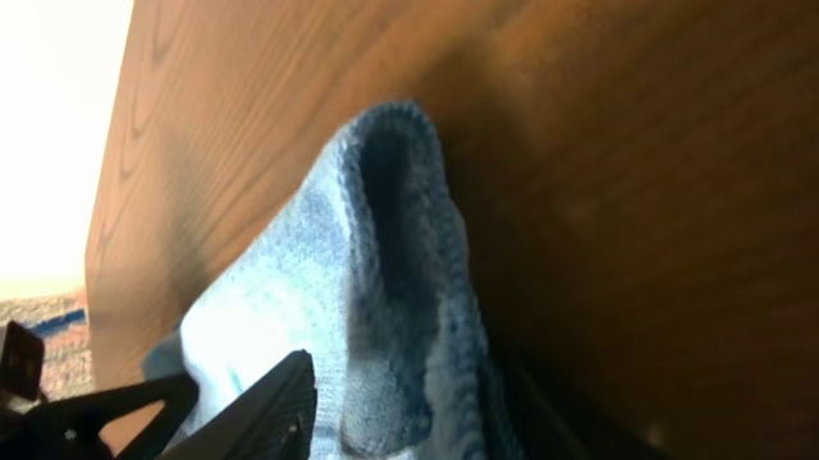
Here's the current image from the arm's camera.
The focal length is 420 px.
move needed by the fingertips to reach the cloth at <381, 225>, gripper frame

Head 0.5cm to the left, 3.1cm up and 1.7cm forward.

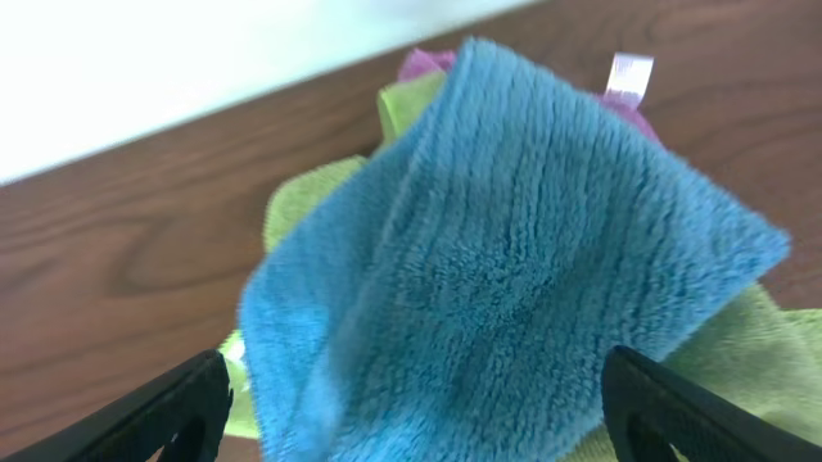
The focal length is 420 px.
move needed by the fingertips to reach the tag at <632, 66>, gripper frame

Head 13.0cm to the right, 5.8cm up and 18.8cm forward.

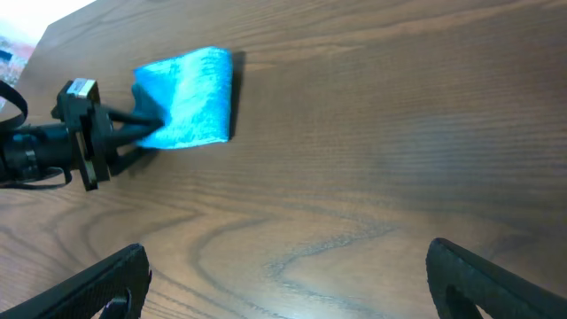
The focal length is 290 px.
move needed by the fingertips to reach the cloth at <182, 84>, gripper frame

Head 12.2cm to the left, 0.8cm up and 28.2cm forward.

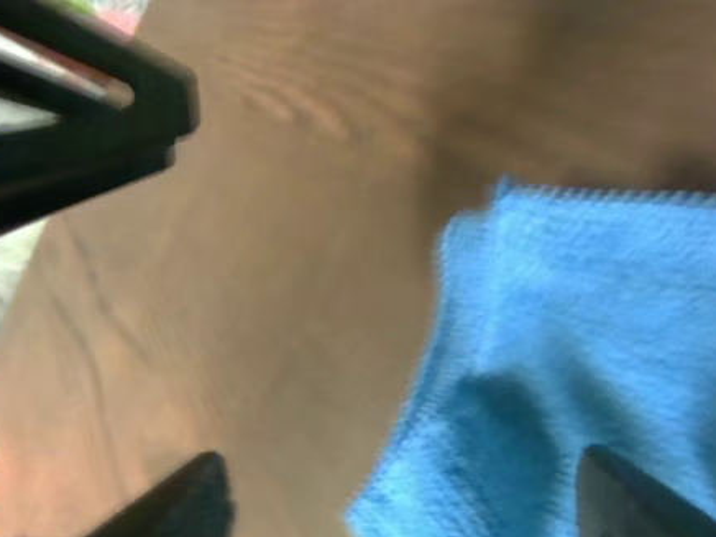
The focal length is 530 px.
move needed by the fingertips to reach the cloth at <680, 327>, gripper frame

Head 5.8cm to the right, 2.1cm up and 2.2cm forward.

